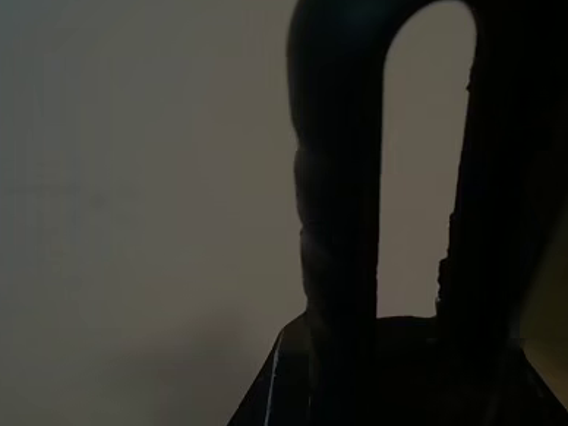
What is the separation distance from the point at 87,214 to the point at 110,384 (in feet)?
0.455

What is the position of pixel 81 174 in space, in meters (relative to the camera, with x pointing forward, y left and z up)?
(0.296, 0.099, 0.019)

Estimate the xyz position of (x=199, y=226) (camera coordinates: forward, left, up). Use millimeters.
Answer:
(313, 44, -7)

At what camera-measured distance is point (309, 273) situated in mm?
63

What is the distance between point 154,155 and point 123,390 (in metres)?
0.184

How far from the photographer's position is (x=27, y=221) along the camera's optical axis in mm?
314

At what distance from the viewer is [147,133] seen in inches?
11.09

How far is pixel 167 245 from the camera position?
0.322 m

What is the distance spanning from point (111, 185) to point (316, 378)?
0.249m

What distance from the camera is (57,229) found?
31.7 cm

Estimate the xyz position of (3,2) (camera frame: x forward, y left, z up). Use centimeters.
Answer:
(24.5, 11.3, 8.5)

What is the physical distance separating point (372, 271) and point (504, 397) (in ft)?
0.082

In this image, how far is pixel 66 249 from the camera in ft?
1.068

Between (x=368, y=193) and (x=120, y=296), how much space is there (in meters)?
0.309

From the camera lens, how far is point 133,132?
0.281 metres

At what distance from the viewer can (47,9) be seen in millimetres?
247

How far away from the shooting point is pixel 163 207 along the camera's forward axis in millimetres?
307
